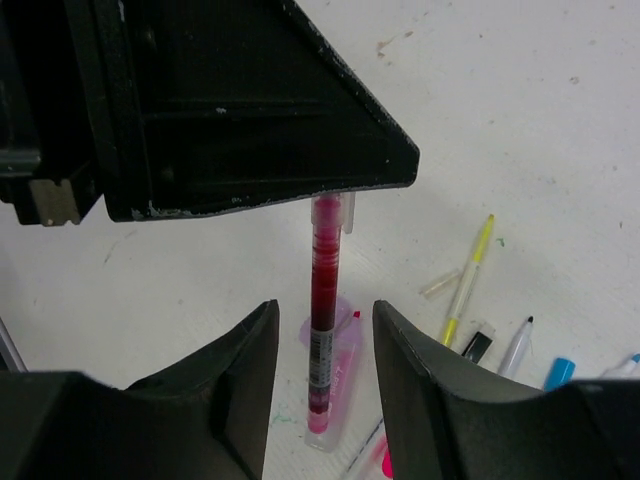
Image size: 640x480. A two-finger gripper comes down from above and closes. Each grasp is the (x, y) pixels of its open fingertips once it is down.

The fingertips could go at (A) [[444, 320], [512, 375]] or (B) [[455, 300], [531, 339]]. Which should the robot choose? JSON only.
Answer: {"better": "A", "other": "misses"}

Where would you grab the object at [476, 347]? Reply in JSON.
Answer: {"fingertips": [[457, 332], [499, 360]]}

